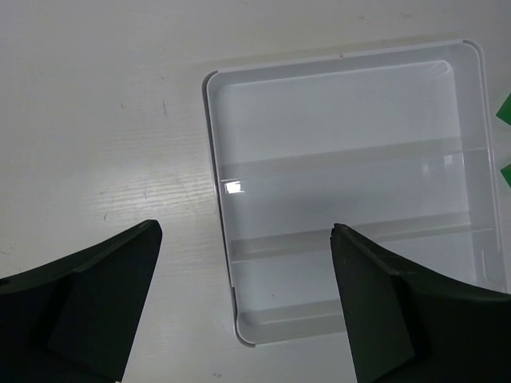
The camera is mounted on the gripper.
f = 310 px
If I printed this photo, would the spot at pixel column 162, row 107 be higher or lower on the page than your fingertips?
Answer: higher
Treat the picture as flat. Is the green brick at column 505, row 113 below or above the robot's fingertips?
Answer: above
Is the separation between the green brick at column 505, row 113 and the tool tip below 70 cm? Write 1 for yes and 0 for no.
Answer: 1
